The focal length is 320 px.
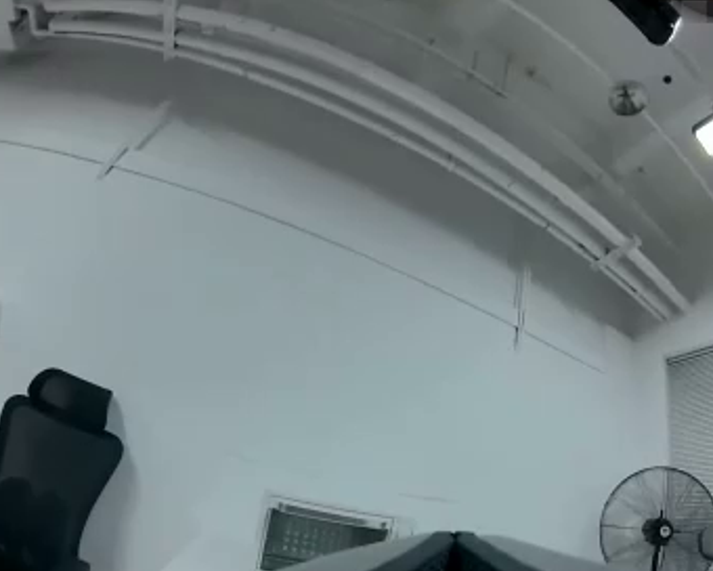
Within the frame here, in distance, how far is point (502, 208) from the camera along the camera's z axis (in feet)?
7.56

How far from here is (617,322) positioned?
6.841 ft

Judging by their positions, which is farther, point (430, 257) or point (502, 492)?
point (430, 257)

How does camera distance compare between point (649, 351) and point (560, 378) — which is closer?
point (560, 378)

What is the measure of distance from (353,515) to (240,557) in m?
0.65

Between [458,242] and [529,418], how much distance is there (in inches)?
46.11

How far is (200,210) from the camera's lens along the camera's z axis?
163.2 centimetres

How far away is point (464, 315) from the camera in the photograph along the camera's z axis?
66.70 inches

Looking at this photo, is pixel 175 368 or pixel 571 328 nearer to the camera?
pixel 175 368

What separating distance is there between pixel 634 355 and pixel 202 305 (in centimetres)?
302.2

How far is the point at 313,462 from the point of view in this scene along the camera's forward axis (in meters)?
1.17

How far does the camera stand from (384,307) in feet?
5.24

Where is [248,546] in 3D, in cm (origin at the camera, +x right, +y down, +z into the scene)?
(-47.4, 92.6, 94.7)

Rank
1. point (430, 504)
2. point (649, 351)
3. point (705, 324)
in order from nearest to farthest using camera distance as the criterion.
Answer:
point (430, 504) → point (705, 324) → point (649, 351)

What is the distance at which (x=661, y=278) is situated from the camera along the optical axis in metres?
1.60

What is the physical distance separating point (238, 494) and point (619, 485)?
6.976 ft

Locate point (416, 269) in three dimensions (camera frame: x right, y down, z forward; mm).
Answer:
(324, -93, 1768)

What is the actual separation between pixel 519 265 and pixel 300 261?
1.43 m

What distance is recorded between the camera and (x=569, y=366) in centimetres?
171.3

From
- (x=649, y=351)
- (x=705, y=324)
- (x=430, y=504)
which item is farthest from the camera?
(x=649, y=351)

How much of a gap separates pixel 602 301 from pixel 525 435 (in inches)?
61.02

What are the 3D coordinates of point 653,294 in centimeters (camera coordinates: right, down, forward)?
(214.9, -7.5, 172.8)

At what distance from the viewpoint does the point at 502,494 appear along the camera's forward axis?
1.22 meters
